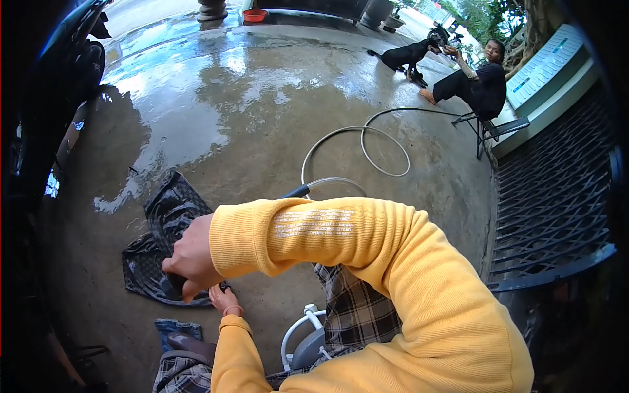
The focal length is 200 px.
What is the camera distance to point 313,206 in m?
0.20

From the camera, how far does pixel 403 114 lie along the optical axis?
1.26 m

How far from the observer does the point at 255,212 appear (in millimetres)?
177

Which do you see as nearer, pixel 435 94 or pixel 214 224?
pixel 214 224

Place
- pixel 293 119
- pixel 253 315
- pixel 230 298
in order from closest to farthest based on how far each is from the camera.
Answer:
pixel 230 298
pixel 253 315
pixel 293 119

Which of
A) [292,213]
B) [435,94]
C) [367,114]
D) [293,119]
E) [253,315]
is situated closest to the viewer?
[292,213]

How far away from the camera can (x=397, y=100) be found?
1332mm

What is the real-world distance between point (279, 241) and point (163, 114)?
1.09m

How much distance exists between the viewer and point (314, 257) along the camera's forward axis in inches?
7.65

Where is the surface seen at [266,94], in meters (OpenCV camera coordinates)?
(-0.273, -0.569, 0.975)

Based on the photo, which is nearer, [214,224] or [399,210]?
[214,224]

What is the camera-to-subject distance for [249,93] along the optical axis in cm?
94.6

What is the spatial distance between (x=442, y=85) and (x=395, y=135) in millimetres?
970

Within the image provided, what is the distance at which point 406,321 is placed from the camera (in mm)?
161

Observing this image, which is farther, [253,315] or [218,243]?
[253,315]

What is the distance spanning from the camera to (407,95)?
1.43 meters

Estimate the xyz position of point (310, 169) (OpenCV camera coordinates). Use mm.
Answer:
(-28, -125, 875)

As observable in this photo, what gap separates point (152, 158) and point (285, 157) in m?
0.63

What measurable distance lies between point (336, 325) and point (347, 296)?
97mm

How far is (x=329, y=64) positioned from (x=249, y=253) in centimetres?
153.2

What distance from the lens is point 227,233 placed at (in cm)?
17.1

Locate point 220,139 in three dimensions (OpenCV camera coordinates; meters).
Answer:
(-0.425, -0.262, 0.796)

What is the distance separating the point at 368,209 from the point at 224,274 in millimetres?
165
